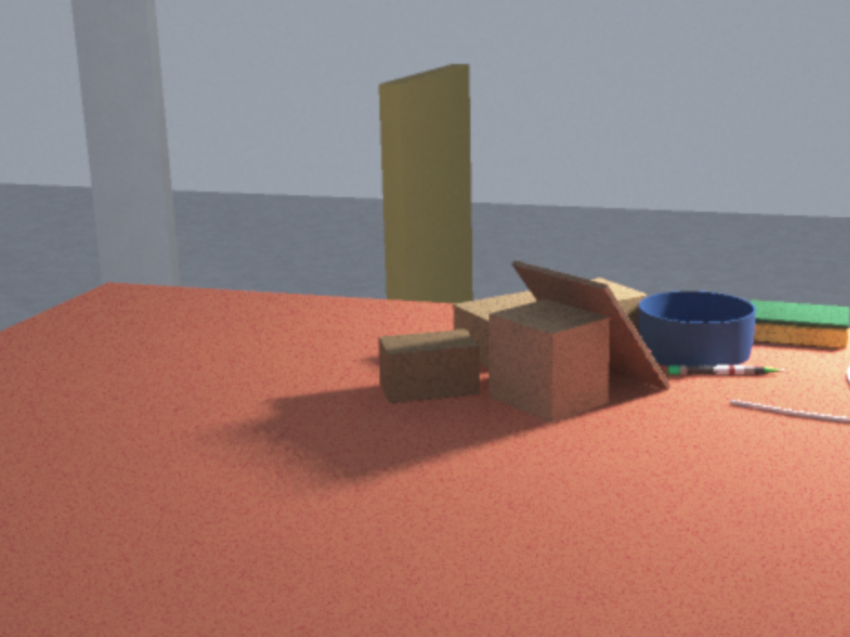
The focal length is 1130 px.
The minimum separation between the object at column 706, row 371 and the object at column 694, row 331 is 0.4 inches.
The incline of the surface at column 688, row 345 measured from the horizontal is 88°.
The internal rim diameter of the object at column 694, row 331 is 4.5 inches.
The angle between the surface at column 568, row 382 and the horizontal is 90°.
